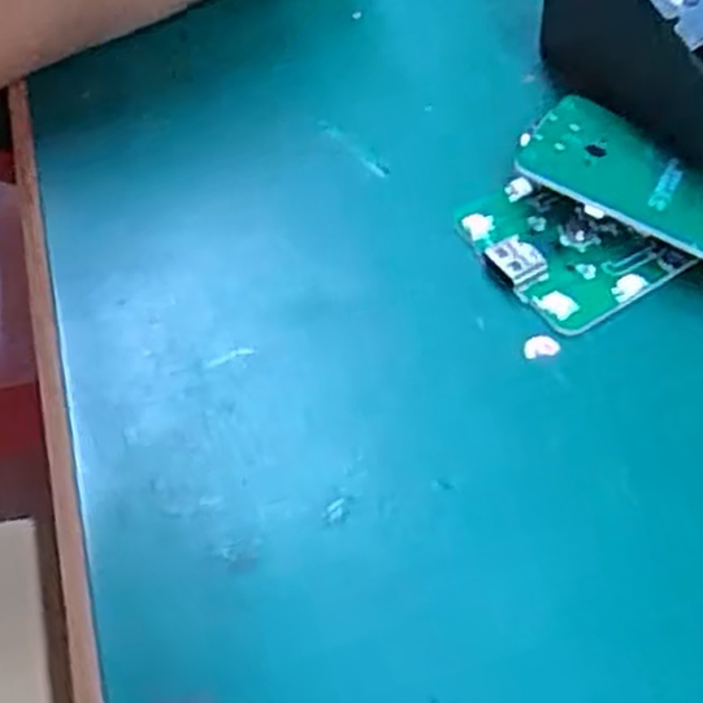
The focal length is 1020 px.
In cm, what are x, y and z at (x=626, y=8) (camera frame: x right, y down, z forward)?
(5.3, -6.6, 19.8)

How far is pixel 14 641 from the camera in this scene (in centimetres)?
26.3

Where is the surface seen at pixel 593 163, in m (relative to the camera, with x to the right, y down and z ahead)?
(0.043, -0.034, 0.186)

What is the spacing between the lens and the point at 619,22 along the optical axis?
201 millimetres

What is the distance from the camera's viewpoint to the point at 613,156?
0.619ft

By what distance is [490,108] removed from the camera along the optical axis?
0.210 m

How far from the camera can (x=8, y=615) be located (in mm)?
267

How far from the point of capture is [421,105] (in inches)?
8.18

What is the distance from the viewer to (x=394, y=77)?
212 millimetres

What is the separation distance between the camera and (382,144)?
19.9 centimetres

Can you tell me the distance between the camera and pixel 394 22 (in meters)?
0.224
